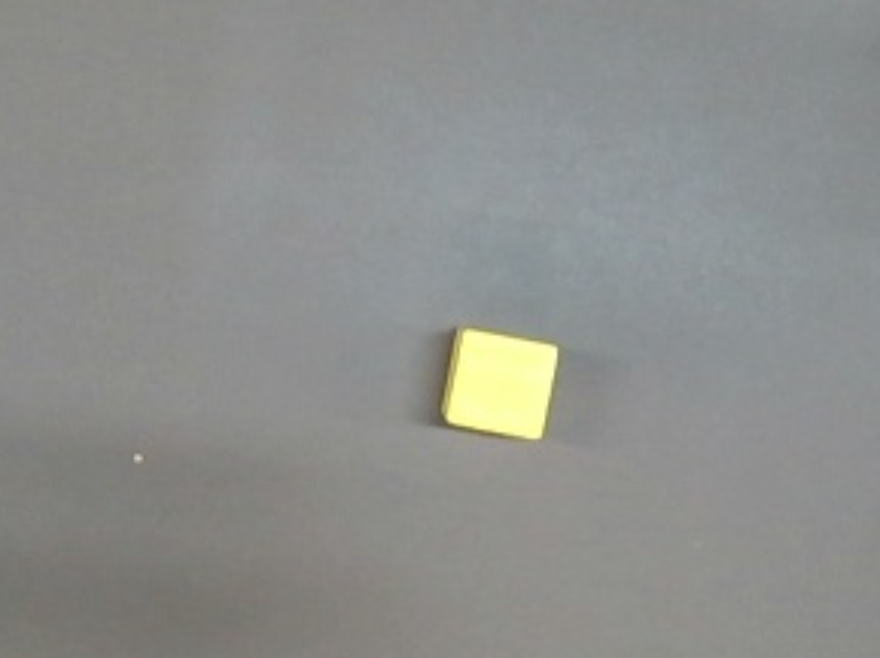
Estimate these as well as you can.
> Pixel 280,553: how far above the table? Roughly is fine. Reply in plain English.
Relative to the table, the height of pixel 280,553 is 0 inches.
